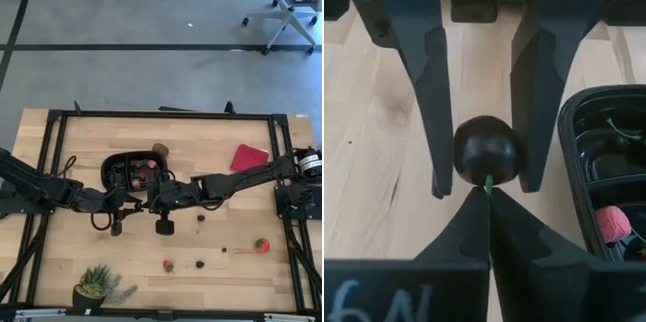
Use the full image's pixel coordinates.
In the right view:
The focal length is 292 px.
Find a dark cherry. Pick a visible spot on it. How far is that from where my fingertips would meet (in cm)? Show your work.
Where the fingertips would meet: pixel (484, 210), depth: about 10.9 cm
Dark cherry: pixel (486, 149), depth: about 10.3 cm
Ahead = object depth - fingertip depth = 10.3 - 10.9 = -0.6 cm
Right of the fingertips: about 0.0 cm
Down from the fingertips: about -2.2 cm
Distance = sqrt(ahead^2 + right^2 + down^2) = sqrt((-0.6)^2 + 0.0^2 + (-2.2)^2) = 2.3 cm
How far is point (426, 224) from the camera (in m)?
0.239
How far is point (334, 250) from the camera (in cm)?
22.4
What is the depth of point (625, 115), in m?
0.278
